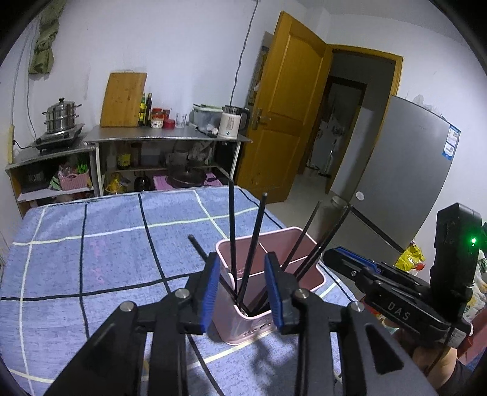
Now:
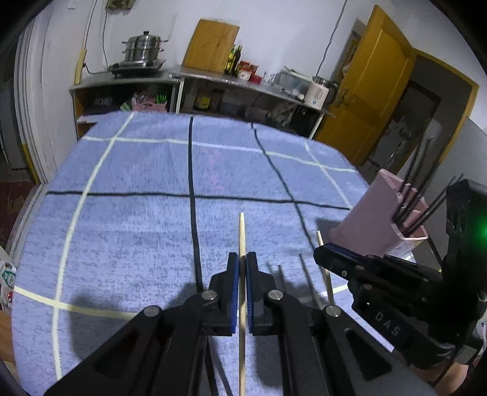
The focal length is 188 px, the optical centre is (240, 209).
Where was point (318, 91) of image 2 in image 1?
[230, 121]
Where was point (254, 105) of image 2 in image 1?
[173, 149]
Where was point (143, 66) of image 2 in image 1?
[61, 138]
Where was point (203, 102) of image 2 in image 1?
[124, 160]
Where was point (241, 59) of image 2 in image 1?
[153, 107]
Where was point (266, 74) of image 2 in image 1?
[178, 116]
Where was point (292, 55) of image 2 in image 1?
[202, 89]
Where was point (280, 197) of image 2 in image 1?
[150, 278]
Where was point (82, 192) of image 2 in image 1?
[20, 298]
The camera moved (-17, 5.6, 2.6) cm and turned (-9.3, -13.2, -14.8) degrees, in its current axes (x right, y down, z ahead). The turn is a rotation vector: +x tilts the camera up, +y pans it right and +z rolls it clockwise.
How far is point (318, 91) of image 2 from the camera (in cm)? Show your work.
In image 1: (230, 121)
Lens distortion: too large to triangulate
Depth by eye ≈ 101.7 cm
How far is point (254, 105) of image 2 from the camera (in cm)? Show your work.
In image 1: (173, 149)
Lens distortion: too large to triangulate
Depth by eye ≈ 137.7 cm
